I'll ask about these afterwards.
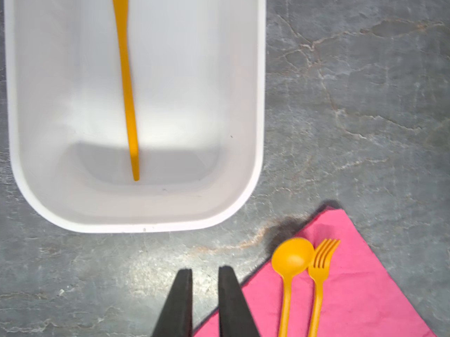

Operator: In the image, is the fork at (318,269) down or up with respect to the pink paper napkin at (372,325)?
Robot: up
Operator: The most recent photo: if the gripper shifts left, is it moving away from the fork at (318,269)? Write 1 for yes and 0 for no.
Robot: 1
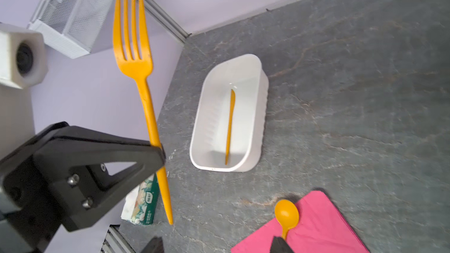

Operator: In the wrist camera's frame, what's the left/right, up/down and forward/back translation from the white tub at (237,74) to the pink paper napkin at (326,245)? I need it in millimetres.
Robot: right 110, down 295, back 199
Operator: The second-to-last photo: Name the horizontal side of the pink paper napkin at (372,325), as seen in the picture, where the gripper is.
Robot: left
